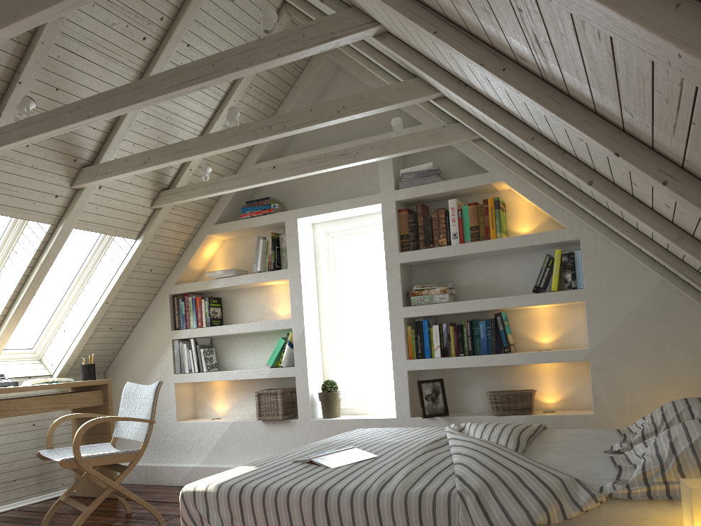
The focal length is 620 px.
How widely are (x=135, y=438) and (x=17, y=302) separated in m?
1.14

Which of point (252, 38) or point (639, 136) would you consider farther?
point (252, 38)

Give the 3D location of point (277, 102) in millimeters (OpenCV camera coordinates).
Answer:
(-480, -1044, 4254)

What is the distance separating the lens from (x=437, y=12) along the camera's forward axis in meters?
1.36

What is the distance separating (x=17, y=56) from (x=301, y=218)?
1.83 meters

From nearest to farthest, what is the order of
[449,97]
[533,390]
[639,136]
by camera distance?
[639,136]
[449,97]
[533,390]

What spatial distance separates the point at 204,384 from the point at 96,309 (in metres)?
0.95

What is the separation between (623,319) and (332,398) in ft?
5.89

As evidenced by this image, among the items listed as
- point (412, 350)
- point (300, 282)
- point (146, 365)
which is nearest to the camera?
point (412, 350)

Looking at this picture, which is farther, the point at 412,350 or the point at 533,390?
the point at 412,350

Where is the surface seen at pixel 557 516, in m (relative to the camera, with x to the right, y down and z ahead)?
(0.52, 0.63, 1.49)

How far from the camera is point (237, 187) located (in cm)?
373

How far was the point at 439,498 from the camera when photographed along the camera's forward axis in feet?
5.49

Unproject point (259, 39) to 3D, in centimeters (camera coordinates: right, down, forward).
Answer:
(-31, -76, 224)

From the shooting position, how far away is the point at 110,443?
352 cm

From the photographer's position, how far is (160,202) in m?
3.98

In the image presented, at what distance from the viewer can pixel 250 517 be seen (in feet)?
6.29

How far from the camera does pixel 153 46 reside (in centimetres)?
331

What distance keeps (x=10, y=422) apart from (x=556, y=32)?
4.23 metres

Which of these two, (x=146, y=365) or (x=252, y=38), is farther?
(x=146, y=365)

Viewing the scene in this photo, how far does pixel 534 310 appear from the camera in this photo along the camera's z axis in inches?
142

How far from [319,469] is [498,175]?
6.96 feet

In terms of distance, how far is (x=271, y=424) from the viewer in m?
4.09
